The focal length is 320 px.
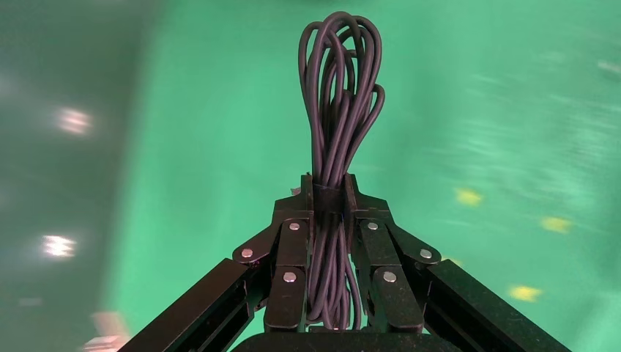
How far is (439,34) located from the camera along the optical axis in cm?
24.3

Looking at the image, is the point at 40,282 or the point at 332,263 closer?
the point at 332,263

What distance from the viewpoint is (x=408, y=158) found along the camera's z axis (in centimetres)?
26.4

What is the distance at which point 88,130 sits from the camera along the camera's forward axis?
0.351 metres

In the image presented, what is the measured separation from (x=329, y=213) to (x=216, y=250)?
0.703ft

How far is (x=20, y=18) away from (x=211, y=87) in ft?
0.845

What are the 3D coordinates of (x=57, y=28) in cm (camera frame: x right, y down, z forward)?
(-27.9, -16.6, 34.7)

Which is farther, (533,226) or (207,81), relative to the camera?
(207,81)

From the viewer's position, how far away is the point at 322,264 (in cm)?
15.7

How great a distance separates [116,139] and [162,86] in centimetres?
8.3

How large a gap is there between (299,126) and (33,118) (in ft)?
1.083

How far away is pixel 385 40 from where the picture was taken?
255mm

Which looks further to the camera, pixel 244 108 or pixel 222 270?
pixel 244 108

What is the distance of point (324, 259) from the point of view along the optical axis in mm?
157

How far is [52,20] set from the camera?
1.143 ft

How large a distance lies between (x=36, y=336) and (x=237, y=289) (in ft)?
1.732

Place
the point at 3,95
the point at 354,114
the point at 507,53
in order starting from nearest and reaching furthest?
the point at 354,114 < the point at 507,53 < the point at 3,95

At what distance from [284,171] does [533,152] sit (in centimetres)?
20.1

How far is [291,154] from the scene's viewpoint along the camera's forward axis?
0.960 ft

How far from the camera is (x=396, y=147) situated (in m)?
0.266

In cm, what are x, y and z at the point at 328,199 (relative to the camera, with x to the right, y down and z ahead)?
(0.8, 1.0, 15.5)

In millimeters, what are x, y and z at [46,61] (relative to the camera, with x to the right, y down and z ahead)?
(-299, -134, 356)

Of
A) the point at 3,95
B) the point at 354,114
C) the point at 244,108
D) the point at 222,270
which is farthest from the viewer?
the point at 3,95
